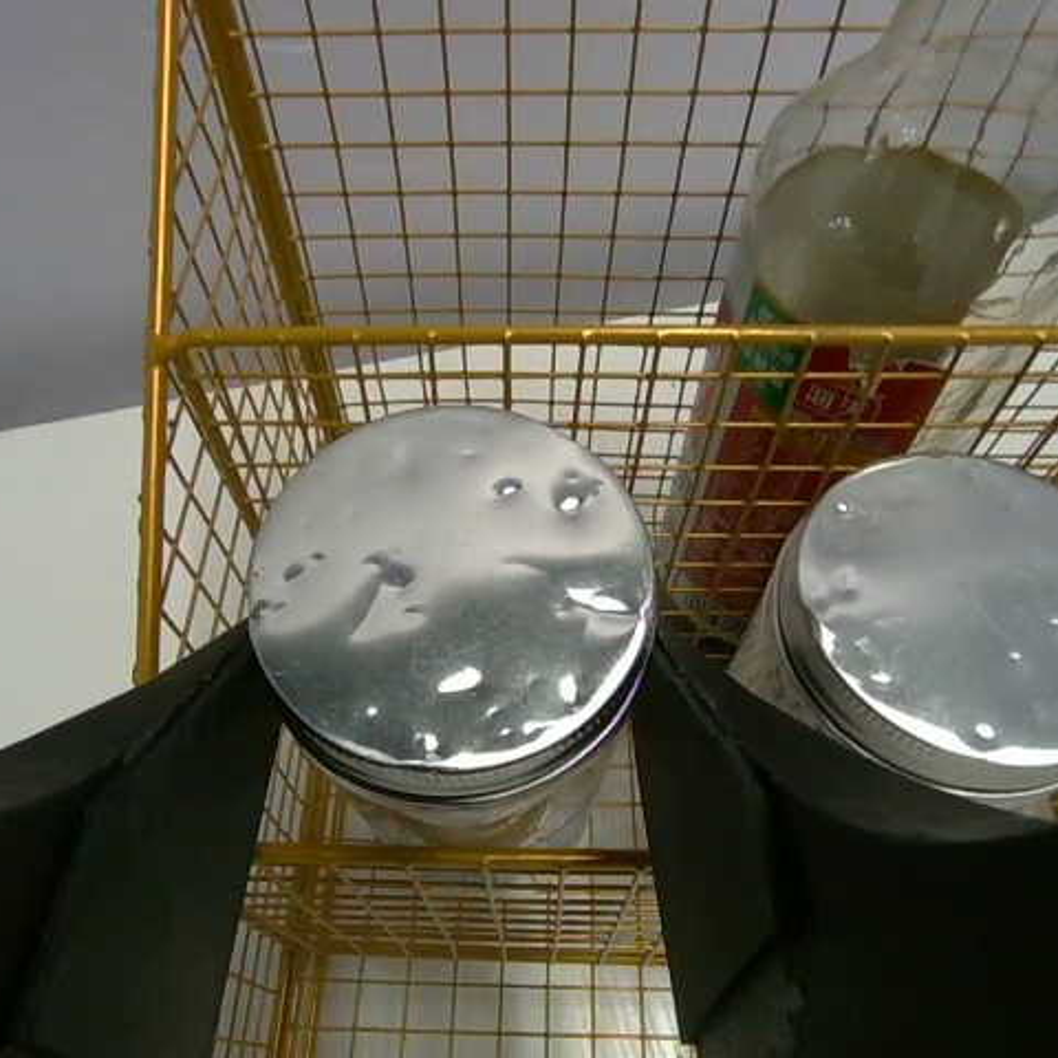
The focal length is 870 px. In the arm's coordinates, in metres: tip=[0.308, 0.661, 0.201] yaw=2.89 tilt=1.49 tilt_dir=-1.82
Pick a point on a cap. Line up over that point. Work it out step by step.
Cap: pixel (452, 574)
Going straight down, the gripper lands at: (457, 637)
Gap right in the image ≈ 0.001 m
Gap up in the image ≈ -0.010 m (measured parallel to the ground, though from here the point appears above the landing spot)
Image right, in the arm's axes = (cos(yaw), sin(yaw)) = (cos(2.89), sin(2.89)) = (-0.969, 0.249)
Image up, in the arm's axes = (-sin(yaw), cos(yaw)) = (-0.249, -0.969)
Move = gap right · image right + gap up · image up = 0.001 · (-0.969, 0.249) + (-0.010) · (-0.249, -0.969) = (0.002, 0.010) m
Goal = tip + move = (0.308, 0.661) + (0.002, 0.010) = (0.310, 0.671) m
Distance to move = √(0.002² + 0.010²) = 0.010 m
Lined up already (within 0.02 m)? 0.010 < 0.02, so yes
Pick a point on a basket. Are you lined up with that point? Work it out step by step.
Basket: pixel (309, 336)
Going straight down, the gripper lands at: (457, 637)
Gap right in the image ≈ -0.027 m
Gap up in the image ≈ 0.047 m
Image right, in the arm's axes = (cos(yaw), sin(yaw)) = (cos(2.89), sin(2.89)) = (-0.969, 0.249)
Image up, in the arm's axes = (-sin(yaw), cos(yaw)) = (-0.249, -0.969)
Move = gap right · image right + gap up · image up = -0.027 · (-0.969, 0.249) + 0.047 · (-0.249, -0.969) = (0.014, -0.052) m
Goal = tip + move = (0.308, 0.661) + (0.014, -0.052) = (0.322, 0.609) m
Distance to move = √(0.014² + (-0.052)²) = 0.054 m
Lined up (within 0.02 m)? 0.054 ≥ 0.02, so no
